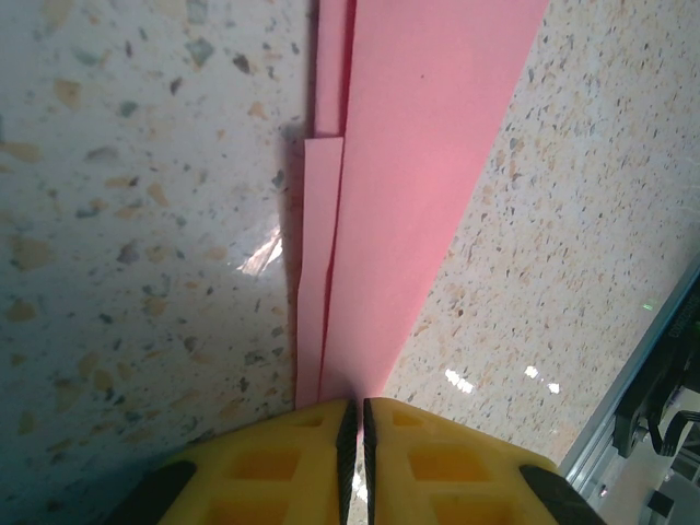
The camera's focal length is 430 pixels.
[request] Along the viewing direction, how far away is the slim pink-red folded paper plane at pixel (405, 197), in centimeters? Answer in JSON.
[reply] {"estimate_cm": 8.2}
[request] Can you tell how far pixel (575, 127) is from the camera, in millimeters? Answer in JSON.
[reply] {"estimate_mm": 123}
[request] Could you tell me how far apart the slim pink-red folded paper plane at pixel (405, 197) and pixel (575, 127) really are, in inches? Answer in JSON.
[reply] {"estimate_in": 2.9}
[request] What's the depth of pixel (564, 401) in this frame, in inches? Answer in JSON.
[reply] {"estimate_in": 7.9}
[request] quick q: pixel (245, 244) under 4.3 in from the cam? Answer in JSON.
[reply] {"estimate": true}
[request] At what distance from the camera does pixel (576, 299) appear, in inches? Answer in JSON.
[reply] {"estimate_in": 6.6}
